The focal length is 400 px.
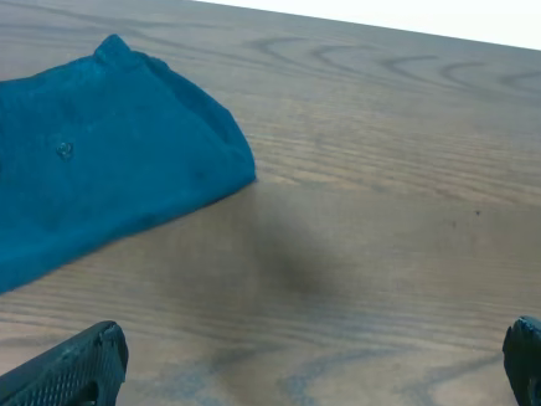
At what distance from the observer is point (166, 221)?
430mm

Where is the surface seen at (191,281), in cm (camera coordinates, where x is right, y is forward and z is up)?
(-7.3, 39.6, -7.4)

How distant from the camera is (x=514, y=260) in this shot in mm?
424

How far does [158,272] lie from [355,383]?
0.685 feet

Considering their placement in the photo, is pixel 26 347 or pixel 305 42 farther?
pixel 305 42

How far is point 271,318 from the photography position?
378mm

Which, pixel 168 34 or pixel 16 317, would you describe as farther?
pixel 168 34

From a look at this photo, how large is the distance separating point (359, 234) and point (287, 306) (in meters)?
0.114

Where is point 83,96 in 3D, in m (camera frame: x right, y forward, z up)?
(-0.215, 0.492, 0.124)

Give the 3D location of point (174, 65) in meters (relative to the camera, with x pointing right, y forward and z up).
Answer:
(-0.130, 0.568, 0.189)

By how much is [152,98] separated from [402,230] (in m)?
0.328

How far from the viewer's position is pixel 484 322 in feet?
1.257

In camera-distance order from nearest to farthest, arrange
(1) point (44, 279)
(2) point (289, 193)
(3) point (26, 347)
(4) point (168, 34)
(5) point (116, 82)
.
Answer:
(3) point (26, 347), (1) point (44, 279), (2) point (289, 193), (5) point (116, 82), (4) point (168, 34)

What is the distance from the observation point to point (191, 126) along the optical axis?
466mm

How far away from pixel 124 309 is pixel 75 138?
200 mm

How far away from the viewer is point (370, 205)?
1.495ft

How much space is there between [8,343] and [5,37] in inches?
16.72

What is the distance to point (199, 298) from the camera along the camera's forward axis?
387mm

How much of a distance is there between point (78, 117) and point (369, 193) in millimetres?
340

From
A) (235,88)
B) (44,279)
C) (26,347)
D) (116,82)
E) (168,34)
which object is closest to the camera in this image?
(26,347)

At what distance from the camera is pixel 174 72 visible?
50.8 cm

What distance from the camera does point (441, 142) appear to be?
520 millimetres

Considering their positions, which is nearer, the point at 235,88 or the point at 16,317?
the point at 16,317
